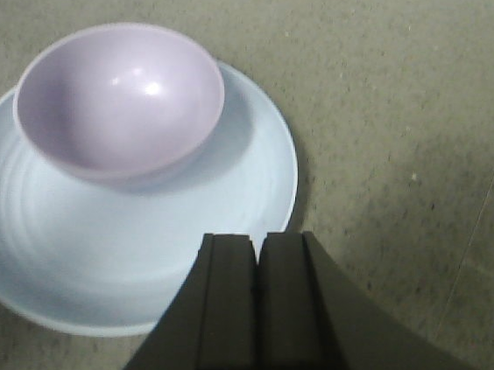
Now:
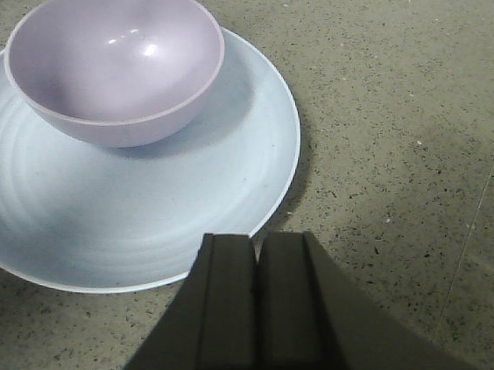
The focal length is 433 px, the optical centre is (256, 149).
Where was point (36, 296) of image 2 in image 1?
[44, 332]
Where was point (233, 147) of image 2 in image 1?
[233, 183]
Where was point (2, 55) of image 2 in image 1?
[12, 93]
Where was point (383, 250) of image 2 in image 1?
[376, 287]
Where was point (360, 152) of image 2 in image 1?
[356, 186]
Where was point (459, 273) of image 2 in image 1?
[449, 310]
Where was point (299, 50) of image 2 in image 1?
[300, 81]
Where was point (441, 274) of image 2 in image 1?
[432, 311]
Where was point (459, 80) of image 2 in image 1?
[456, 111]
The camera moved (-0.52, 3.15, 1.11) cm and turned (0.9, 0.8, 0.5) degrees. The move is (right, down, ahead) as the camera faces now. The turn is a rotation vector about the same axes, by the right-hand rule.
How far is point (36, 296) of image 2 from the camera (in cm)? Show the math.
Same point in image 1: (44, 332)
Lens distortion: small
Corrected for the turn = (44, 332) rotated by (-0.9, -0.8, -0.5) degrees = (37, 343)
Disparity in y = 343 - 296 = 47 px
Pixels from centre = 343 - 149 = 194 px
Depth = (focal length · move down - pixels from centre · move ahead) / disparity = (433 · 3.15 - 194 · 1.11) / 47 = (1363.95 - 215.34) / 47 = 1148.61 / 47 = 24.4 cm
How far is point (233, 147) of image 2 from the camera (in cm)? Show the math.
Same point in image 1: (233, 183)
Lens distortion: small
Corrected for the turn = (233, 183) rotated by (-0.9, -0.8, -0.5) degrees = (227, 190)
Disparity in y = 190 - 147 = 43 px
Pixels from centre = 190 - 149 = 41 px
Depth = (focal length · move down - pixels from centre · move ahead) / disparity = (433 · 3.15 - 41 · 1.11) / 43 = (1363.95 - 45.51) / 43 = 1318.44 / 43 = 30.7 cm
